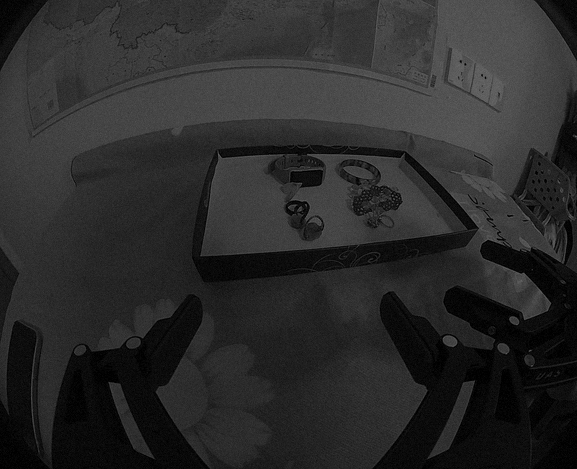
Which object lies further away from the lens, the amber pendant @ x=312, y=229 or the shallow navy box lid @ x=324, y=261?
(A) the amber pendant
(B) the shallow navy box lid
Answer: (A) the amber pendant
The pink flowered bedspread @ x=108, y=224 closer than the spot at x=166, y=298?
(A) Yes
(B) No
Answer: (B) No
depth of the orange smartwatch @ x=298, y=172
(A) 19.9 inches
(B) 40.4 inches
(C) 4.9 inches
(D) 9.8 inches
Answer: (D) 9.8 inches
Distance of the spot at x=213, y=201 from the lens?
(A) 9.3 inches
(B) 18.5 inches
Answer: (A) 9.3 inches
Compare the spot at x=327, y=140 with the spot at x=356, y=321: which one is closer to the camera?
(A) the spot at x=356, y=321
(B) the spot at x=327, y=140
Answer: (A) the spot at x=356, y=321
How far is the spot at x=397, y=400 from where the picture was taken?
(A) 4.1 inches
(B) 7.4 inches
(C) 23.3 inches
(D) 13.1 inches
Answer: (A) 4.1 inches
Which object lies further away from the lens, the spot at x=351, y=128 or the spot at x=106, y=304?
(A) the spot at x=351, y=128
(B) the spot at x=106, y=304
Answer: (A) the spot at x=351, y=128
